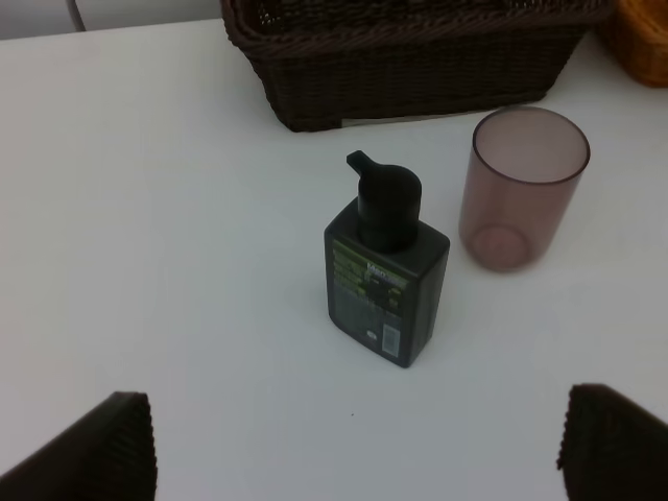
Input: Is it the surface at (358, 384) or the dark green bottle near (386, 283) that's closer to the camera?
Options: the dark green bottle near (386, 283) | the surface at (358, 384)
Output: the dark green bottle near (386, 283)
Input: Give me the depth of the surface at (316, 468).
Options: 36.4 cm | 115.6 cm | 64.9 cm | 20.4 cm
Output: 36.4 cm
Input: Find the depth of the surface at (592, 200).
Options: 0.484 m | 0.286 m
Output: 0.484 m
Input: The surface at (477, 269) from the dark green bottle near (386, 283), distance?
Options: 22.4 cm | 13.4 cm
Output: 13.4 cm
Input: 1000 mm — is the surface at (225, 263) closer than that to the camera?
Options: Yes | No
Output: Yes
